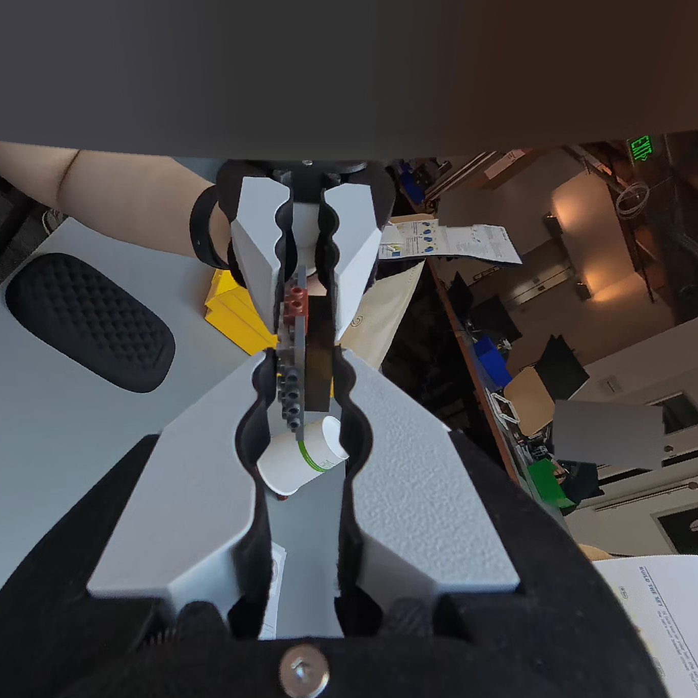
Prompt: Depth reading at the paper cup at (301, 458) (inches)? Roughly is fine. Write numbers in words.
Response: Twenty-one inches

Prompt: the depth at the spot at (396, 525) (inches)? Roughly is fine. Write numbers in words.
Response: Three inches

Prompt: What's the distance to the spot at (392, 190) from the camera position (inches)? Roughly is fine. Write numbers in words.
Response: Nine inches

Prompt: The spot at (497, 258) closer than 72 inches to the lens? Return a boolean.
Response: True

